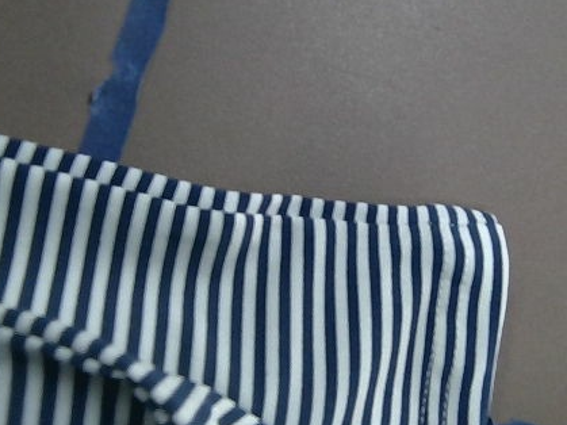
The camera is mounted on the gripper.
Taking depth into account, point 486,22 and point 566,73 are 0.033 meters apart.
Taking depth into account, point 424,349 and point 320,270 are 0.039 meters apart.
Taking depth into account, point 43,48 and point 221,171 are 0.052 meters apart.
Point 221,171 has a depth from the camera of 0.166 meters.
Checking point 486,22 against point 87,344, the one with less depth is point 87,344.
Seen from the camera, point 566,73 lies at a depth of 0.199 meters.
